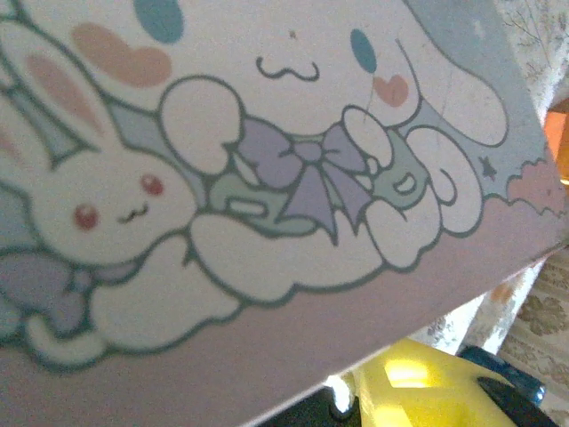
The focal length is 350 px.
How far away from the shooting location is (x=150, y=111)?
0.161 ft

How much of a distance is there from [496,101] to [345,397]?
0.081m

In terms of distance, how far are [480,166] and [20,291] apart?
89mm

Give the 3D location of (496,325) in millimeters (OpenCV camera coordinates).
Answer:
(310, 165, 510)

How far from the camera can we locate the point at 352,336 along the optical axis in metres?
0.058

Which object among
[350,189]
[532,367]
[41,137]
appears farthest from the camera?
[532,367]

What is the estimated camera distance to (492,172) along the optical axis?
0.082 m

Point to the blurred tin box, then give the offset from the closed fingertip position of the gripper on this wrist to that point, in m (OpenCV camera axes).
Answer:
(268, 178), offset (-0.005, -0.040, -0.038)

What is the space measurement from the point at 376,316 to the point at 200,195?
0.036 metres

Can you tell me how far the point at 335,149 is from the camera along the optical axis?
6.3cm

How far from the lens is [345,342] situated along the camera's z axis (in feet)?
0.187

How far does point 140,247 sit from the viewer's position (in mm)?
46

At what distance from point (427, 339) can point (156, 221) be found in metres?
0.396

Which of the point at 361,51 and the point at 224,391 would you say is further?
the point at 361,51

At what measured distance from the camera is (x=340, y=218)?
6.1 cm

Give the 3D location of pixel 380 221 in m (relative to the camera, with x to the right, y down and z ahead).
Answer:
(0.017, 0.001, 0.065)

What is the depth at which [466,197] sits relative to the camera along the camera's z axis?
77mm
